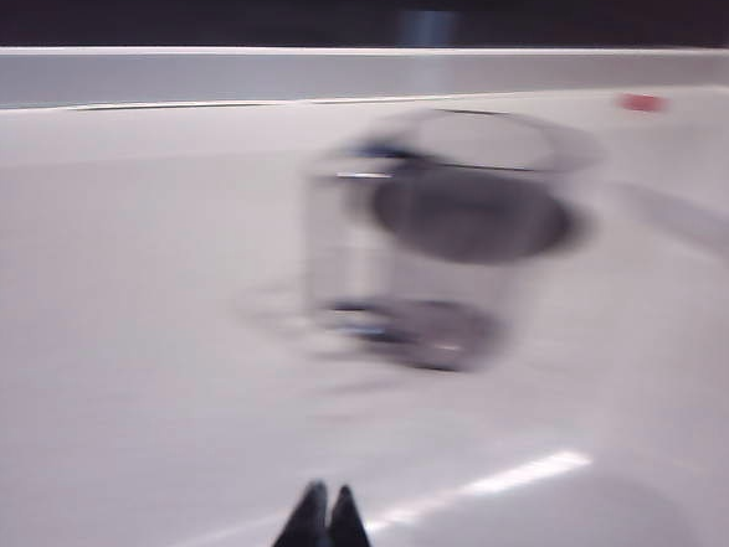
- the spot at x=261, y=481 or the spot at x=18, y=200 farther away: spot at x=18, y=200
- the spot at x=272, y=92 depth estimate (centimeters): 62.3
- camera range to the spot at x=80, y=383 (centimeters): 24.3
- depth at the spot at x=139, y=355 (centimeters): 26.0
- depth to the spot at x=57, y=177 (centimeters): 42.5
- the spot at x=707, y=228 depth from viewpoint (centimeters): 40.8
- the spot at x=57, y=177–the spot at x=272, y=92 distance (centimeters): 26.7
